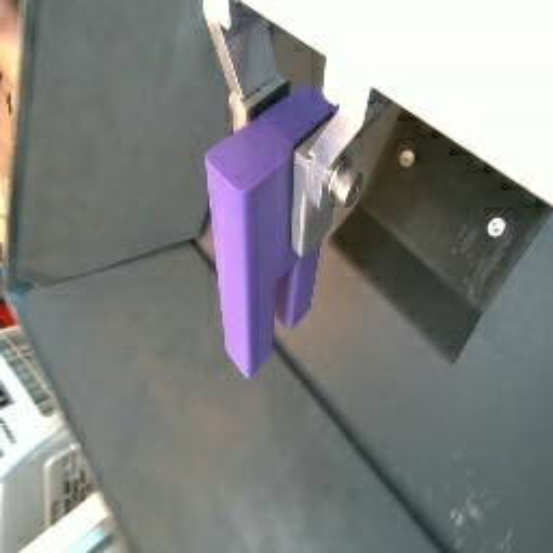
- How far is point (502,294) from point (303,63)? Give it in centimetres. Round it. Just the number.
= 23
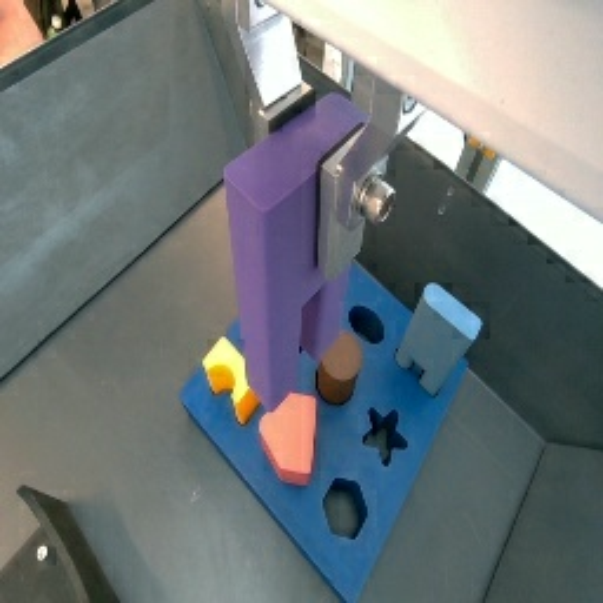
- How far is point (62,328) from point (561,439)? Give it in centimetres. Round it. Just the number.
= 62
